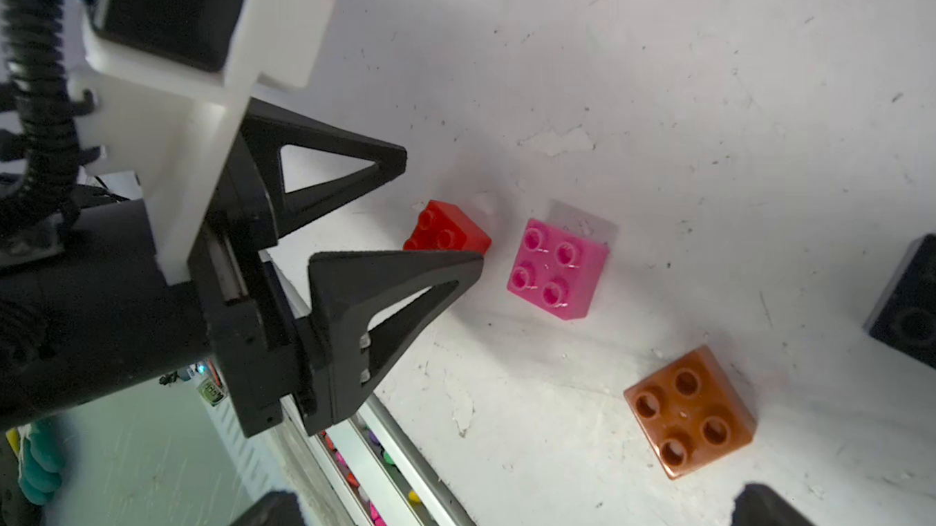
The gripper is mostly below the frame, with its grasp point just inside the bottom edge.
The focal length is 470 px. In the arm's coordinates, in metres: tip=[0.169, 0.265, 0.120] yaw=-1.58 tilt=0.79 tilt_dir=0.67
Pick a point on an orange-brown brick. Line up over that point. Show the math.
Orange-brown brick: pixel (693, 415)
Spot straight below the gripper: (643, 428)
Offset right in the image ≈ 0.017 m
Offset up in the image ≈ 0.006 m
Image right, in the arm's axes = (cos(yaw), sin(yaw)) = (cos(-1.58), sin(-1.58)) = (-0.009, -1.000)
Image up, in the arm's axes = (-sin(yaw), cos(yaw)) = (1.000, -0.009)
Move = offset right × image right + offset up × image up = 0.017 × (-0.009, -1.000) + 0.006 × (1.000, -0.009) = (0.006, -0.017) m
Goal = tip + move = (0.169, 0.265) + (0.006, -0.017) = (0.175, 0.248) m
Distance to move = √(0.006² + (-0.017)²) = 0.018 m
Lined up already (within 0.02 m)? 0.018 < 0.02, so yes
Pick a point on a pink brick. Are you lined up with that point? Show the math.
Pink brick: pixel (558, 262)
Spot straight below the gripper: (643, 428)
Offset right in the image ≈ -0.031 m
Offset up in the image ≈ 0.057 m
Image right, in the arm's axes = (cos(yaw), sin(yaw)) = (cos(-1.58), sin(-1.58)) = (-0.009, -1.000)
Image up, in the arm's axes = (-sin(yaw), cos(yaw)) = (1.000, -0.009)
Move = offset right × image right + offset up × image up = -0.031 × (-0.009, -1.000) + 0.057 × (1.000, -0.009) = (0.057, 0.030) m
Goal = tip + move = (0.169, 0.265) + (0.057, 0.030) = (0.226, 0.295) m
Distance to move = √(0.057² + 0.030²) = 0.064 m
Lined up (within 0.02 m)? 0.064 ≥ 0.02, so no
